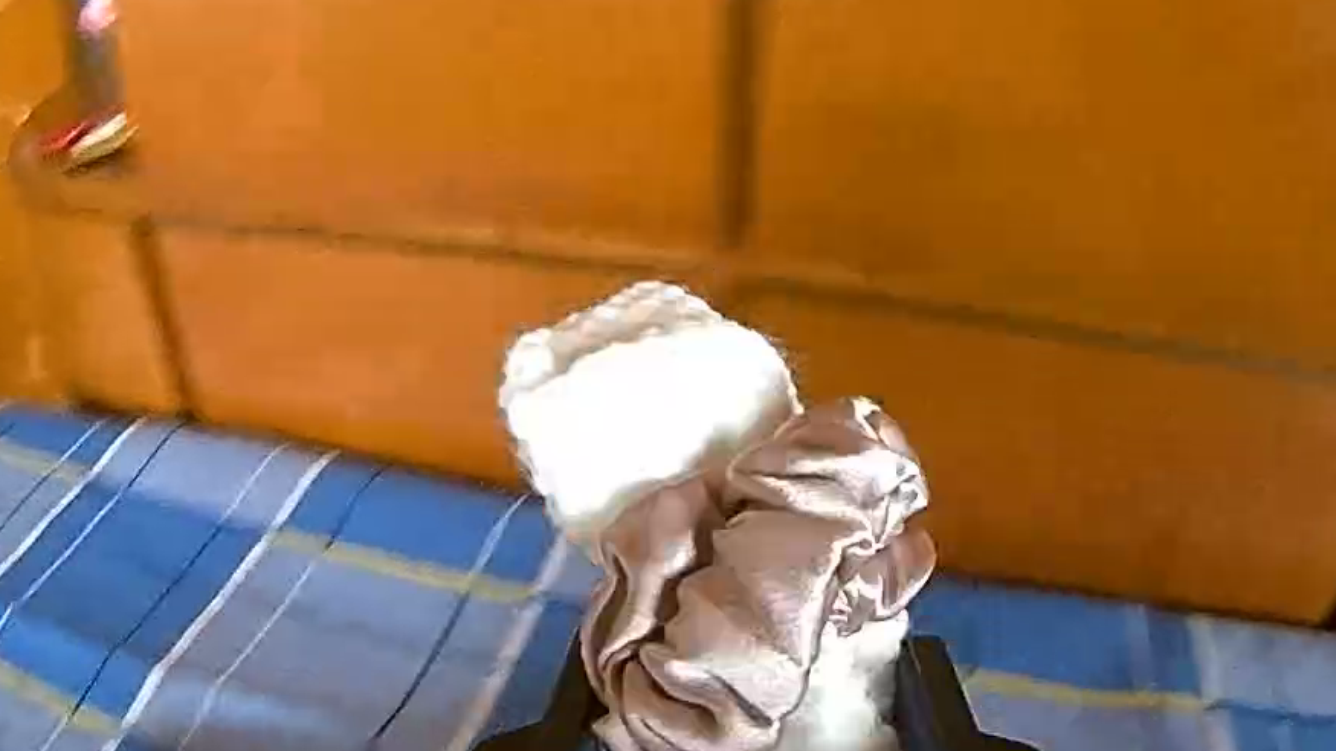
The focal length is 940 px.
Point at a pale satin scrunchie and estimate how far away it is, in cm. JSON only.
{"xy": [732, 574], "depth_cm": 9.6}
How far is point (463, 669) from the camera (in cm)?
42.1
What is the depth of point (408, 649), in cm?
42.6
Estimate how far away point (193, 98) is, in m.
0.445
